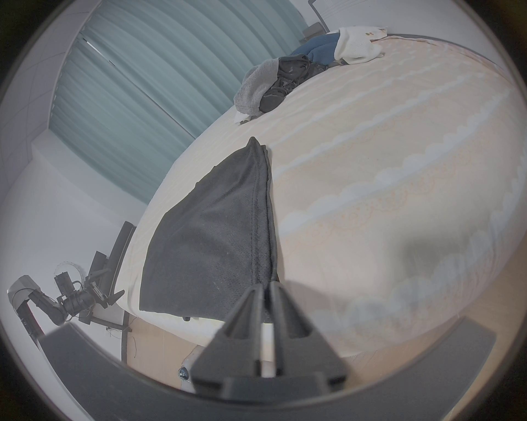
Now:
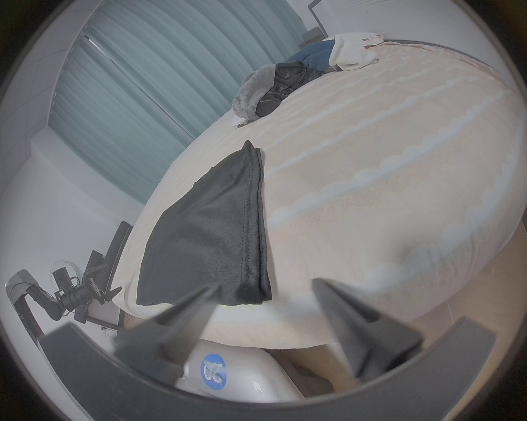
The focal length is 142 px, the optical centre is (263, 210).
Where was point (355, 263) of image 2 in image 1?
[381, 277]
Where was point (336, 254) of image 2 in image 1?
[360, 268]
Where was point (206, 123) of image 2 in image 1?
[207, 122]
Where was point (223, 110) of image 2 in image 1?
[225, 107]
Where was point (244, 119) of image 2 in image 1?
[247, 115]
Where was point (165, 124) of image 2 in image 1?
[166, 123]
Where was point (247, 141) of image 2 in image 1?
[252, 138]
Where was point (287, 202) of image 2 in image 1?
[300, 205]
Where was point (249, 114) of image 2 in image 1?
[252, 110]
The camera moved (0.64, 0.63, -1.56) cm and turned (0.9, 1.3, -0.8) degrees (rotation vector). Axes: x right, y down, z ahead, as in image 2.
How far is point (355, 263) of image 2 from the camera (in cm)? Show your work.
In image 1: (381, 277)
Lens distortion: too large to triangulate
Depth by eye: about 7.8 cm
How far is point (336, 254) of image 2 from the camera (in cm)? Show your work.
In image 1: (360, 268)
Lens distortion: too large to triangulate
Depth by eye: about 8.7 cm
